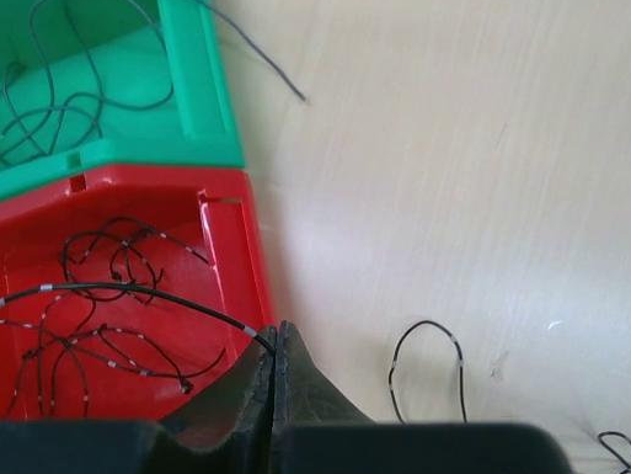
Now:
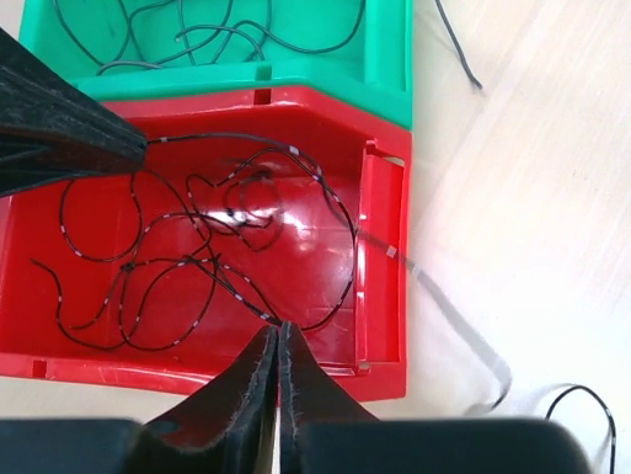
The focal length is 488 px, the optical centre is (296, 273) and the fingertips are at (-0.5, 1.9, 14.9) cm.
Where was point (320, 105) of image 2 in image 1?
[135, 176]
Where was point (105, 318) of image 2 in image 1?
[20, 409]
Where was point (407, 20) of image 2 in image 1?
[213, 61]
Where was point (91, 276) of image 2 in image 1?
out of view
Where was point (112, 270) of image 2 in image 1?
[16, 360]
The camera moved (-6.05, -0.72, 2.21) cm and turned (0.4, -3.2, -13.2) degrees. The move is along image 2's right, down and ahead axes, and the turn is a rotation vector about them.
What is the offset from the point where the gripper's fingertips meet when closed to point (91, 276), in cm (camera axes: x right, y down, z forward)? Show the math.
Match in image 1: out of view, so can't triangulate
Depth ≈ 26.0 cm
Right of the camera = (x - centre x) * depth / focal length = (91 - 296) * 26.0 / 488 = -10.9 cm
Down from the camera = (y - centre y) * depth / focal length = (276 - 273) * 26.0 / 488 = 0.2 cm
Offset = (right, down, depth) - fingertips = (-10.9, 0.2, 26.0) - (-0.5, 1.9, 14.9) = (-10.4, -1.7, 11.1) cm
Between the fingers? no
